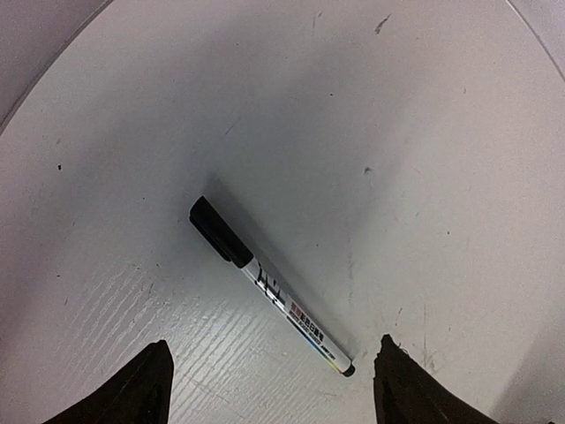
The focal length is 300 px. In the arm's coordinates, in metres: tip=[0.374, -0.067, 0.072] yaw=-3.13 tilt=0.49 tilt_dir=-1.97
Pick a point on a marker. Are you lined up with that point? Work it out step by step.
Marker: pixel (208, 223)
Going straight down, the gripper lands at: (249, 297)
Gap right in the picture ≈ -0.022 m
Gap up in the picture ≈ 0.043 m
Picture right, in the arm's axes = (cos(yaw), sin(yaw)) = (cos(-3.13), sin(-3.13)) = (-1.000, -0.012)
Picture up, in the arm's axes = (-sin(yaw), cos(yaw)) = (0.012, -1.000)
Move = gap right * picture right + gap up * picture up = -0.022 * (-1.000, -0.012) + 0.043 * (0.012, -1.000) = (0.023, -0.043) m
Target = tip + move = (0.374, -0.067) + (0.023, -0.043) = (0.397, -0.110) m
Distance to move = sqrt(0.023^2 + (-0.043)^2) = 0.049 m
Lined up (within 0.02 m)? 0.049 >= 0.02, so no
